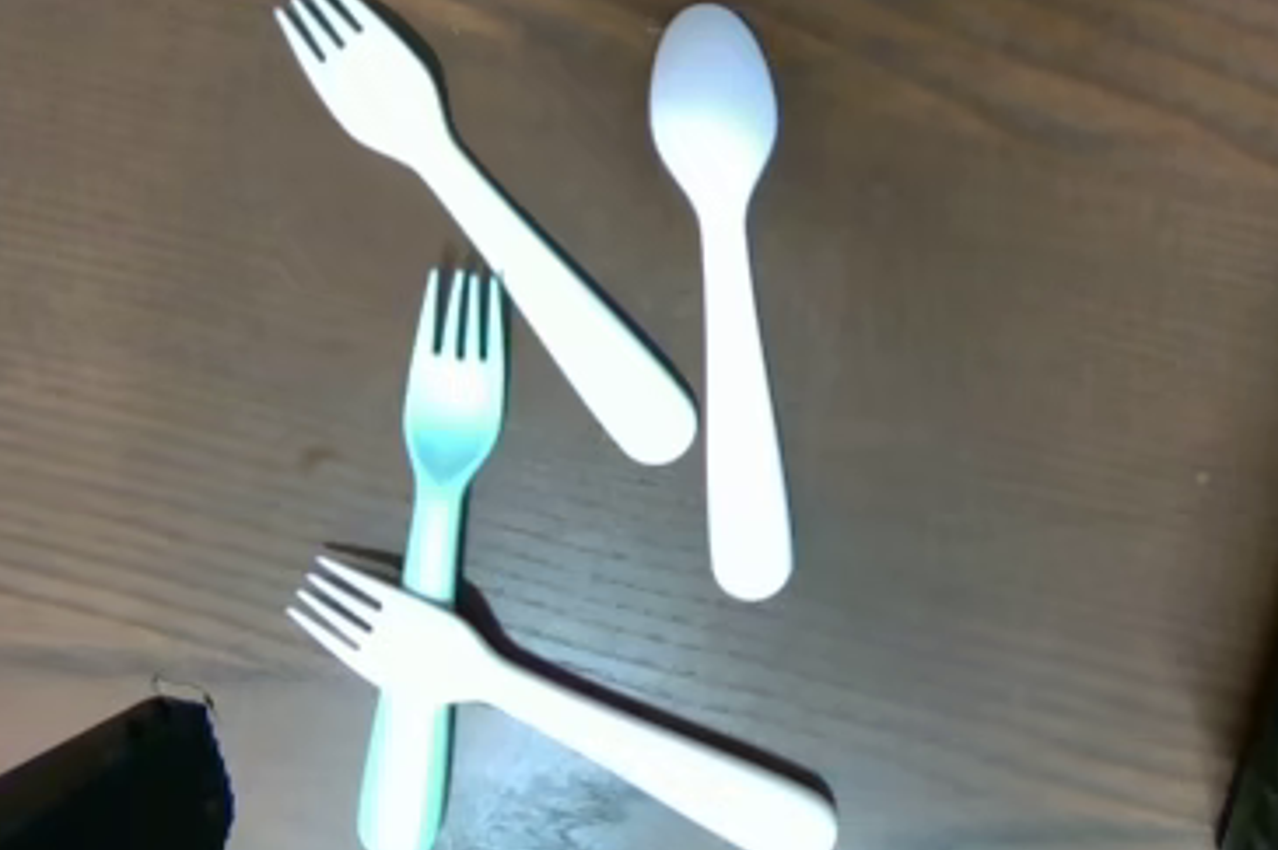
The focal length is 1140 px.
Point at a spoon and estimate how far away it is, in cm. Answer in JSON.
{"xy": [709, 82], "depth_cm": 30.3}
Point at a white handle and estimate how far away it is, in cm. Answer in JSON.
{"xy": [614, 372], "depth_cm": 30.6}
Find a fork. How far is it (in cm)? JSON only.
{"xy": [365, 68], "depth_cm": 29.9}
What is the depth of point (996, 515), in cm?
31.6
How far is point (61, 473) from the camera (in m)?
0.307
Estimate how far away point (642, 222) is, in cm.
31.0
